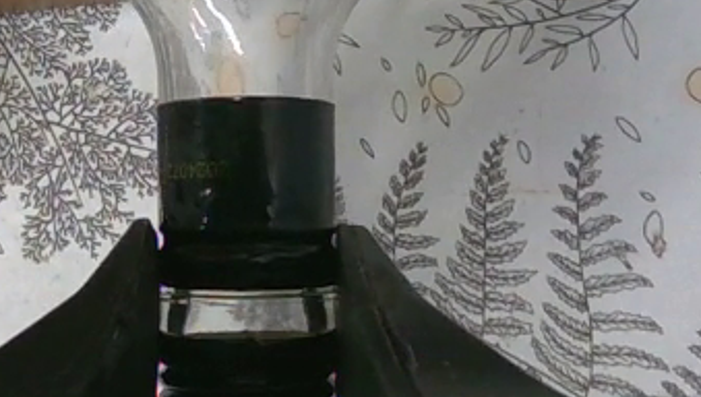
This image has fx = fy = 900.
<question>Can you tell how far the surface at [102, 79] is from the camera? Roughly is fine.</question>
<answer>21 centimetres.</answer>
<question>How far back from the lens is the surface at [478, 7]? Roughly is fine.</question>
<answer>21 centimetres.</answer>
<question>Estimate the true distance between the surface at [102, 79] and the surface at [470, 23]. Roughly is fine.</question>
<answer>9 centimetres.</answer>
<question>What's the straight distance from the surface at [536, 40] over to the surface at [458, 149]? Roughly is fine.</question>
<answer>3 centimetres.</answer>
<question>Distance from the surface at [259, 29] to the surface at [158, 278]? Roughly is fine.</question>
<answer>4 centimetres.</answer>
<question>Depth reading at the surface at [458, 149]? Roughly is fine.</question>
<answer>21 centimetres.</answer>
